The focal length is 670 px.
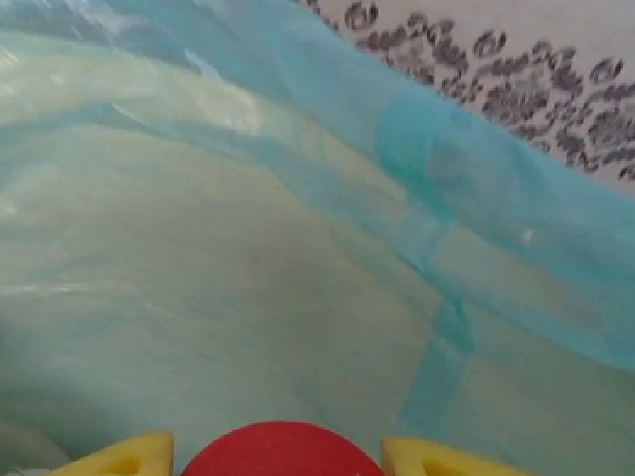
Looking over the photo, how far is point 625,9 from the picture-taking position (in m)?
0.28

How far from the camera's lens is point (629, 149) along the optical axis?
0.36 meters

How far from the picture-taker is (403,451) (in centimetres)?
8.7

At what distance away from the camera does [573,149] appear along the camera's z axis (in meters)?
0.35

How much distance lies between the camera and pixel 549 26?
288 millimetres

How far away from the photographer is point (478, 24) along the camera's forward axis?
283mm

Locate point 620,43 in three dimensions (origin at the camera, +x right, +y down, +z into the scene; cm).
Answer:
(13.0, -8.4, 29.8)

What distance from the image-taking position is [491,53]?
29.7 cm

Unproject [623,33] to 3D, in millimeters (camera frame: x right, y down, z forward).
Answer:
(130, -88, 294)

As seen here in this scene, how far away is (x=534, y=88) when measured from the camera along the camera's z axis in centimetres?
31.6

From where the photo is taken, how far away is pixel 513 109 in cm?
32.5
